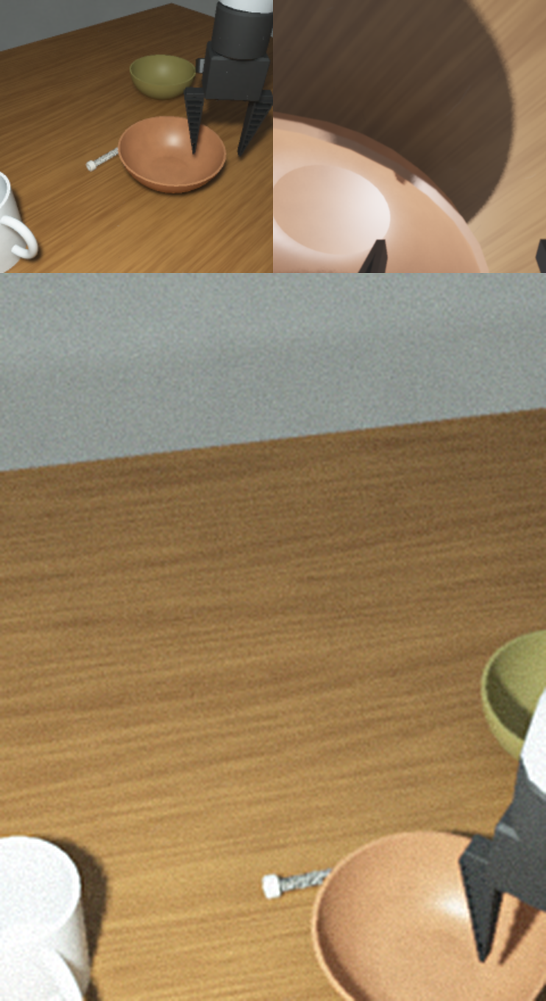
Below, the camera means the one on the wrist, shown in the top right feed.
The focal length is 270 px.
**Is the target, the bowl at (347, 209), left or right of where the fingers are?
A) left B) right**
A

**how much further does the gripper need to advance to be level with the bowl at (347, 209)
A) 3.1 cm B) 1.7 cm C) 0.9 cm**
A

